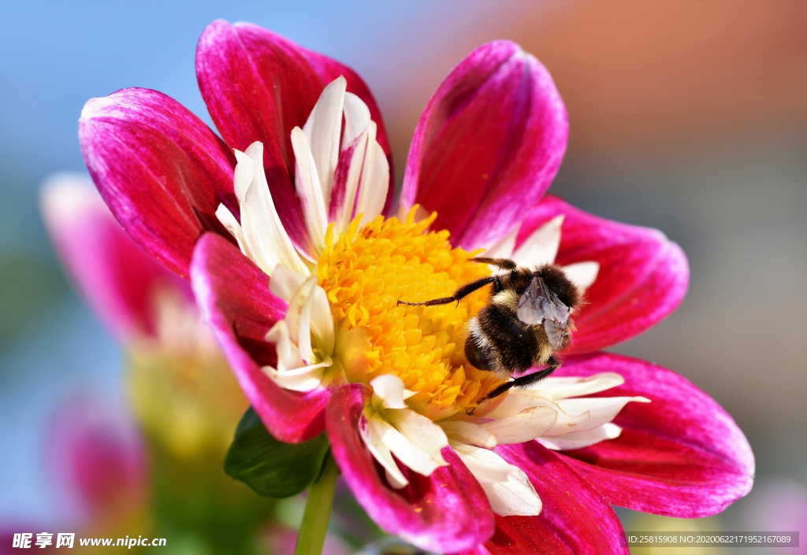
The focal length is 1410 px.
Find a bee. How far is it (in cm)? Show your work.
Pixel: (517, 321)
Opposite edges: (483, 398), (558, 268)
Size in pixels = √((558 − 483)² + (398 − 268)²) = 150 px
True size ≈ 1.8 cm
Depth = focal length × true size ÷ size in pixels = 1410 × 1.8 ÷ 150 = 16.9 cm
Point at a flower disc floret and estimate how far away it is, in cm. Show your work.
Pixel: (407, 329)
Opposite edges: (357, 220), (462, 410)
Size in pixels = √((462 − 357)² + (410 − 220)²) = 217 px
True size ≈ 2.6 cm
Depth = focal length × true size ÷ size in pixels = 1410 × 2.6 ÷ 217 = 16.9 cm
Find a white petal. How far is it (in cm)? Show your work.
Pixel: (262, 216)
Opposite edges: (240, 152), (276, 264)
Size in pixels = √((276 − 240)² + (264 − 152)²) = 118 px
True size ≈ 1.3 cm
Depth = focal length × true size ÷ size in pixels = 1410 × 1.3 ÷ 118 = 15.5 cm
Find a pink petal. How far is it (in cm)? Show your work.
Pixel: (269, 98)
Opposite edges: (225, 21), (306, 242)
Size in pixels = √((306 − 225)² + (242 − 21)²) = 235 px
True size ≈ 2.8 cm
Depth = focal length × true size ÷ size in pixels = 1410 × 2.8 ÷ 235 = 16.8 cm
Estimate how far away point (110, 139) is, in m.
0.152
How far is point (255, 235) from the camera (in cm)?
15.5
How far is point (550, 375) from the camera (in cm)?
17.9
